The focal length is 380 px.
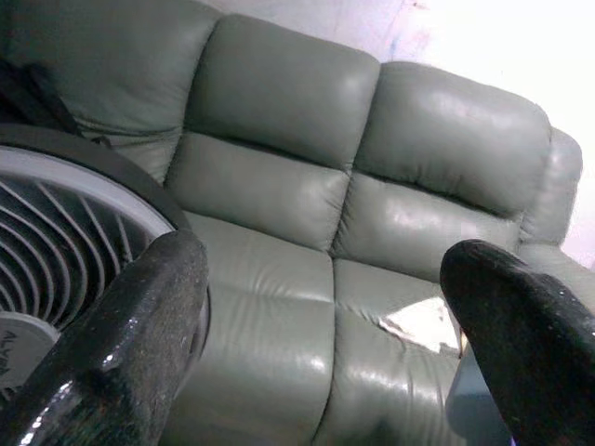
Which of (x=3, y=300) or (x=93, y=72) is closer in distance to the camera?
(x=3, y=300)

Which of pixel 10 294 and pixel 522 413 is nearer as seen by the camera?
pixel 522 413

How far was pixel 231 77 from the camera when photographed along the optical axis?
955 millimetres

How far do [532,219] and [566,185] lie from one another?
0.150 meters

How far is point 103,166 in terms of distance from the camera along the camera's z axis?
0.232 m

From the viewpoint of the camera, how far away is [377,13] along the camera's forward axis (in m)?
1.133

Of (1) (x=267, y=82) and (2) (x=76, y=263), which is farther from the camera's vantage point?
(1) (x=267, y=82)

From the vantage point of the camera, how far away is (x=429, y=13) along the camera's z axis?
1.126 metres

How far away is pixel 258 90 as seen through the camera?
37.65 inches

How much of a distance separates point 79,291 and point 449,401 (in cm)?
54.2

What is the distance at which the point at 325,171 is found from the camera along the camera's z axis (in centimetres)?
103.2

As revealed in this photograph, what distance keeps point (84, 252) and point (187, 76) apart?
2.775ft

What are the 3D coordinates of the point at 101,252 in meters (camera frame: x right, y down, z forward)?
(-0.125, 0.019, 0.235)

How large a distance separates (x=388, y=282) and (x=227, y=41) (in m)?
0.735

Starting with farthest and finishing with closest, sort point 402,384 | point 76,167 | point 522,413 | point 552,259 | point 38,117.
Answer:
point 552,259
point 38,117
point 402,384
point 76,167
point 522,413

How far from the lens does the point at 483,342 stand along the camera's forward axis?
8.5 centimetres

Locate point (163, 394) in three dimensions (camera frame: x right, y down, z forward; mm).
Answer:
(-27, 34, 73)

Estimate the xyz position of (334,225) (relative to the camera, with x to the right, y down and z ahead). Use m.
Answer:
(0.088, 0.009, 1.026)

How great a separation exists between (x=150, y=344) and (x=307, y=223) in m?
0.938

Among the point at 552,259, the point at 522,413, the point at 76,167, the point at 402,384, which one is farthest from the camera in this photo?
the point at 552,259

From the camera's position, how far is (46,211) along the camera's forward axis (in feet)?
0.707

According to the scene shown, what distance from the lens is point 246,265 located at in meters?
0.839

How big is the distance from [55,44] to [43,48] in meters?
0.031
